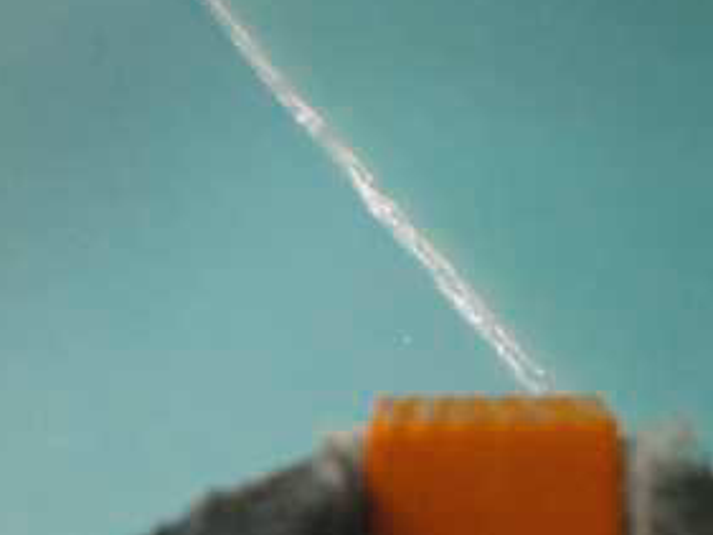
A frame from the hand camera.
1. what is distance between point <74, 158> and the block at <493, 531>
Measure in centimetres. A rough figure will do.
24 centimetres
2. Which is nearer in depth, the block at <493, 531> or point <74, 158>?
the block at <493, 531>
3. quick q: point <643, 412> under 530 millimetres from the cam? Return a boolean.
true
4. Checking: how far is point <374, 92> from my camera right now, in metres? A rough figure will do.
0.37 metres
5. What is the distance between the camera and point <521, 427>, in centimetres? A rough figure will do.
15 centimetres
